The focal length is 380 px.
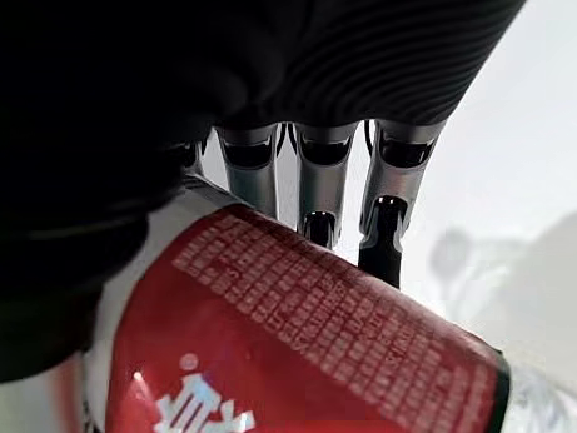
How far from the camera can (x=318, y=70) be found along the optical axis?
0.227 feet

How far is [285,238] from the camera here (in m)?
0.085

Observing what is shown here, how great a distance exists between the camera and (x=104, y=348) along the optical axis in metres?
0.068

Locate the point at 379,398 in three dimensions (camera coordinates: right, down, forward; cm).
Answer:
(1.6, 3.2, 6.3)

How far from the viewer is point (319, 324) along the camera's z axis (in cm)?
7.0

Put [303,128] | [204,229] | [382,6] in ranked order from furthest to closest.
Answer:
[303,128], [204,229], [382,6]

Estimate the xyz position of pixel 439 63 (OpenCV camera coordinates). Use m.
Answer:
(0.027, -0.027, 0.070)

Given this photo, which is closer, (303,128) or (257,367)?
(257,367)

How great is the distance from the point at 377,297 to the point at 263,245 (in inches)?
1.04

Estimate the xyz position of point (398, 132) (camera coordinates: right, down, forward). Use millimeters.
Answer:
(28, -22, 100)

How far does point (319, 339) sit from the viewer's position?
0.068 m

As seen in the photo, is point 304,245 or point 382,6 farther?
point 304,245

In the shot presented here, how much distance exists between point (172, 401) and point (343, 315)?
35 millimetres

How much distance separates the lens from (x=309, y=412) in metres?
0.061

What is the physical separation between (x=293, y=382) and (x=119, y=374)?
3.2 cm

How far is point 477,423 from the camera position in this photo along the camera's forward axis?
0.203 ft

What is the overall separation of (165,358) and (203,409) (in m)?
0.011

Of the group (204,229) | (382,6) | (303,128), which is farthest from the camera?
(303,128)

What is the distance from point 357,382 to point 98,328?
0.048m

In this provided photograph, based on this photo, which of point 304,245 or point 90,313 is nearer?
point 90,313

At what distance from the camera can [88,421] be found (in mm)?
70

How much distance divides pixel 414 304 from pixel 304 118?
0.048 metres

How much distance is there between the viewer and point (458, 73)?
2.95 inches
